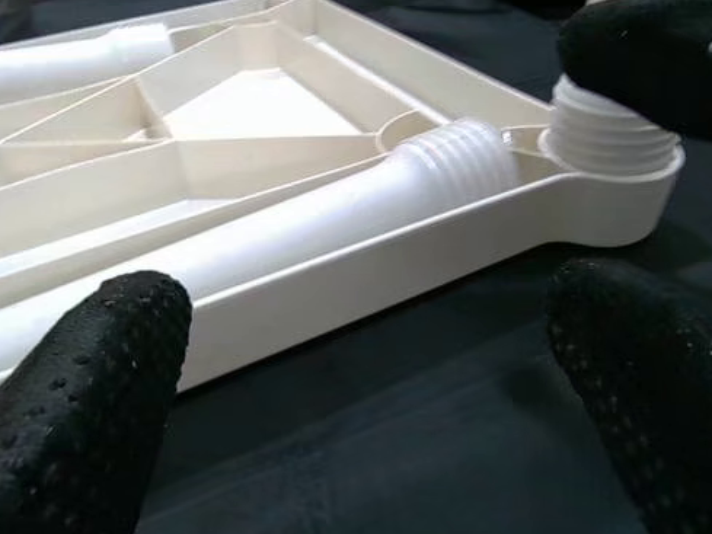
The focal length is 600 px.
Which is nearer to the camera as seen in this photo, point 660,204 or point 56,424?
point 56,424

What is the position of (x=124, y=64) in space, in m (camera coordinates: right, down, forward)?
(-0.141, -0.124, 0.356)

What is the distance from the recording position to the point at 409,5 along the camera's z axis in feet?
1.633

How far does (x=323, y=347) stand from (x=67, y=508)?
0.155 m

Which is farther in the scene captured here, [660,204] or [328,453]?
[660,204]

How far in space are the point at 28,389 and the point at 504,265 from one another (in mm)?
207

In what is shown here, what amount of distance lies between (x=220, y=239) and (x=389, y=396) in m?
0.075

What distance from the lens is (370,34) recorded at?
383 millimetres

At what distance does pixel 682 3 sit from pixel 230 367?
16.1 centimetres

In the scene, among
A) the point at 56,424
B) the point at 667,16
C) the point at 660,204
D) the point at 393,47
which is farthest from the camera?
the point at 393,47

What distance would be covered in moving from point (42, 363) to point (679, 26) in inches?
4.98

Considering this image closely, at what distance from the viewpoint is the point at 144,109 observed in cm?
33.4

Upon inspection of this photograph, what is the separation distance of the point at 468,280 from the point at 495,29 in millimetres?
285

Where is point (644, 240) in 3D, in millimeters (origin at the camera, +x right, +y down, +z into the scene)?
(121, -11, 255)

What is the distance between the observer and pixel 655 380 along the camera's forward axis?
0.255ft

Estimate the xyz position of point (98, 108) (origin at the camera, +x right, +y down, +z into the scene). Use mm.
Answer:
(-142, -87, 321)

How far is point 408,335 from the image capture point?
21.9cm

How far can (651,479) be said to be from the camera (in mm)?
77

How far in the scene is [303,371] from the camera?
206 mm

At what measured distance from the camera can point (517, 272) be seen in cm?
24.4

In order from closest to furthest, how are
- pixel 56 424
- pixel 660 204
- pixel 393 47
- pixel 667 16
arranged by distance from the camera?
pixel 56 424, pixel 667 16, pixel 660 204, pixel 393 47

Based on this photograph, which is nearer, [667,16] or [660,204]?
[667,16]

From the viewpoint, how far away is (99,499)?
0.066 metres
